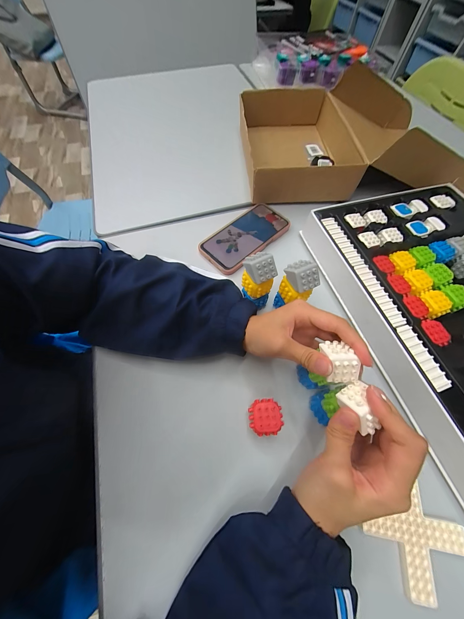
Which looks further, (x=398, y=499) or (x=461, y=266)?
(x=461, y=266)

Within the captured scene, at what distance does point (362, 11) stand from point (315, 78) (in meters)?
1.843

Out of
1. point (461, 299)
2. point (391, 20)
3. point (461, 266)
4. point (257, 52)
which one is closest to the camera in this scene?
point (461, 299)

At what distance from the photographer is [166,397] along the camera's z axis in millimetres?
273

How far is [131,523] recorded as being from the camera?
222mm

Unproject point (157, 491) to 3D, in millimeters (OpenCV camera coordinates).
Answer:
(-81, 199, 233)

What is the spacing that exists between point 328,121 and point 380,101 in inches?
4.82

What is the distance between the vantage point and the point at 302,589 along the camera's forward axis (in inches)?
5.96

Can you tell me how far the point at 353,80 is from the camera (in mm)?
450

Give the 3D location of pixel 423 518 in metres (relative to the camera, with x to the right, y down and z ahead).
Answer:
(0.198, 0.215, 0.214)

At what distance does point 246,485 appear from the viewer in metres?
0.232

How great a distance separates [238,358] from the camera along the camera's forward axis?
0.956ft

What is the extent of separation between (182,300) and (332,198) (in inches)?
14.72

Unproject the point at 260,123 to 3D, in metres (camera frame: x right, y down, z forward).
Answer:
(0.078, -0.499, 0.562)

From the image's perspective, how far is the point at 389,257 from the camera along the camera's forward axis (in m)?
0.323

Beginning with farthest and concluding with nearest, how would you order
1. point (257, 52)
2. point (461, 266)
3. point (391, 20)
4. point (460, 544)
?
1. point (391, 20)
2. point (257, 52)
3. point (461, 266)
4. point (460, 544)

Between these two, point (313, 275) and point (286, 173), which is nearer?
point (313, 275)

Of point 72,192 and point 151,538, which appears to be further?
point 72,192

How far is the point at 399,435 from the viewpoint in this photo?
0.504 ft

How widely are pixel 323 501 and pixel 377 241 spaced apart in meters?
0.344

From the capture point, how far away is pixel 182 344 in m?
0.263

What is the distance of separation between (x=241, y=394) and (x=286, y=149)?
0.650m

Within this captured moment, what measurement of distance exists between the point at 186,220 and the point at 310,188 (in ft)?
0.805
